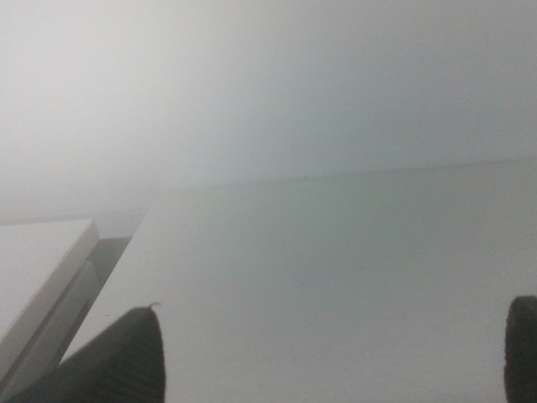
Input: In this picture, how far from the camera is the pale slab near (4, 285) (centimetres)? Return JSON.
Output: {"estimate_cm": 52.4}
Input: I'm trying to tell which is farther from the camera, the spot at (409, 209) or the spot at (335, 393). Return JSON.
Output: {"estimate": "spot at (409, 209)"}
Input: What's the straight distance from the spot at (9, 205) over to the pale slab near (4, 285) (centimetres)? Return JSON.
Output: {"estimate_cm": 19.5}
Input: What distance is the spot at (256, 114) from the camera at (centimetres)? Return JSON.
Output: {"estimate_cm": 61.7}
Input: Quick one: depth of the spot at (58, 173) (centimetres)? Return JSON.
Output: {"estimate_cm": 66.9}
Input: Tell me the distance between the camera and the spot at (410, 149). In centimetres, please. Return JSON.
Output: {"estimate_cm": 62.3}
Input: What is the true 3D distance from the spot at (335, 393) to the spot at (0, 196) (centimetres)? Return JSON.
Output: {"estimate_cm": 50.1}
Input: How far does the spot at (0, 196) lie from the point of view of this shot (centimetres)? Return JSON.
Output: {"estimate_cm": 68.7}
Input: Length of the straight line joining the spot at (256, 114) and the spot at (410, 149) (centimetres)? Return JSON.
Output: {"estimate_cm": 17.7}
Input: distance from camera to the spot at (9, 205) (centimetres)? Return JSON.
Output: {"estimate_cm": 69.2}
